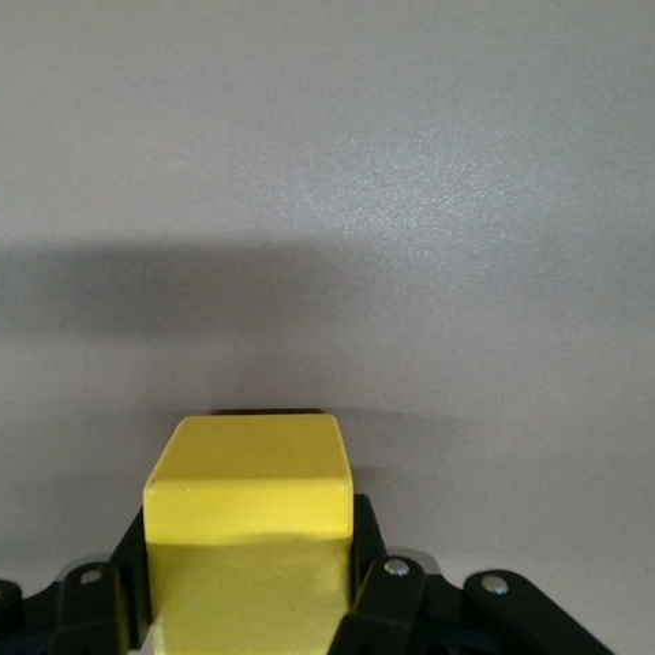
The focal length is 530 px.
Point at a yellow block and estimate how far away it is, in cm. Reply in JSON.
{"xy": [247, 497], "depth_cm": 12.1}
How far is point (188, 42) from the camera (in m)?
0.15
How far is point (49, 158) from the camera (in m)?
0.16
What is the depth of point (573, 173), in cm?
15.6
